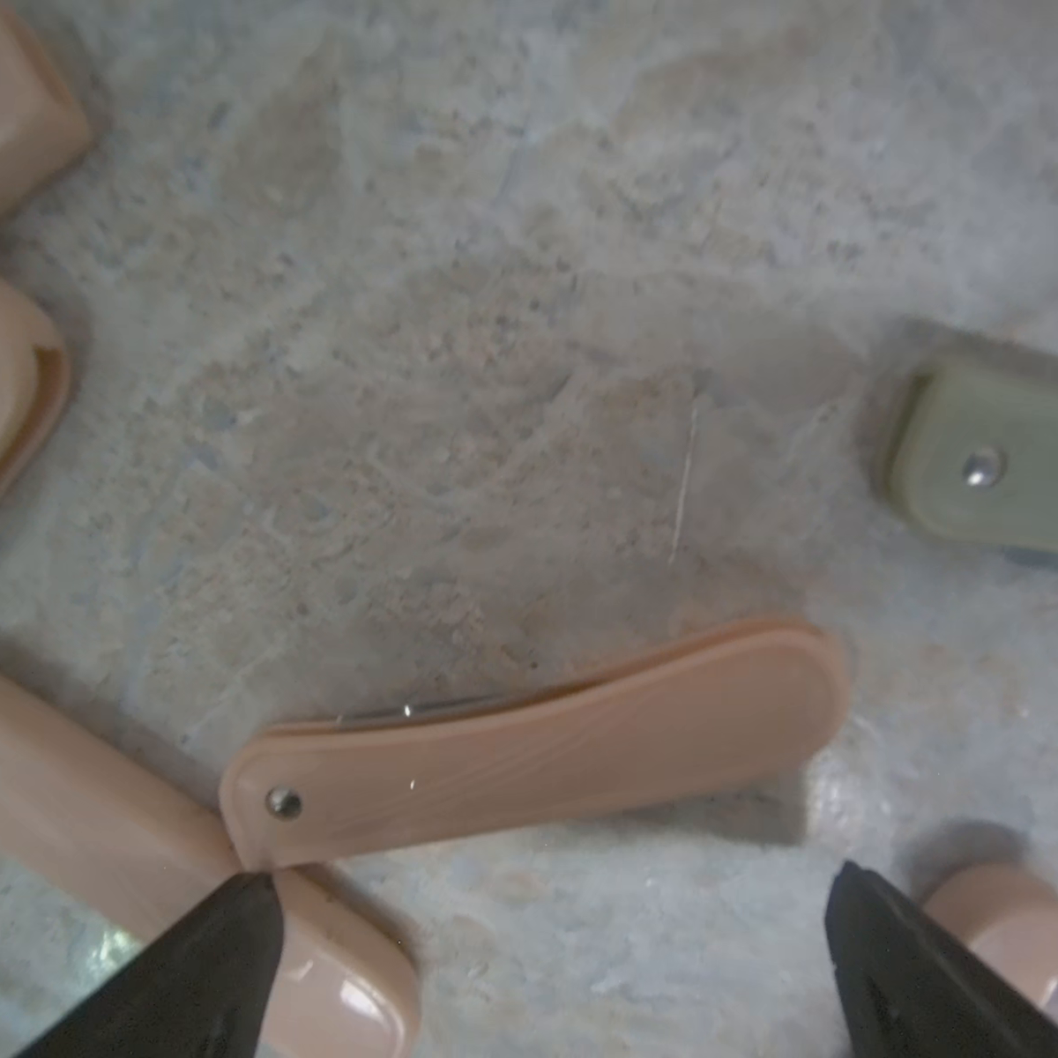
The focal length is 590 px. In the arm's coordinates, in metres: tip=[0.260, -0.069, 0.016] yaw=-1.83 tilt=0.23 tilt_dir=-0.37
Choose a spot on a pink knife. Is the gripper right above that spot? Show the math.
Pink knife: pixel (529, 760)
Spot straight below the gripper: (558, 854)
Offset right in the picture ≈ -0.005 m
Offset up in the picture ≈ 0.020 m
Picture right, in the arm's axes = (cos(yaw), sin(yaw)) = (cos(-1.83), sin(-1.83)) = (-0.256, -0.967)
Picture up, in the arm's axes = (-sin(yaw), cos(yaw)) = (0.967, -0.256)
Move = offset right * picture right + offset up * picture up = -0.005 * (-0.256, -0.967) + 0.020 * (0.967, -0.256) = (0.021, 0.000) m
Goal = tip + move = (0.260, -0.069) + (0.021, 0.000) = (0.281, -0.069) m
Length of the move = sqrt(0.021^2 + 0.000^2) = 0.021 m
Lined up (within 0.02 m)? 0.021 >= 0.02, so no
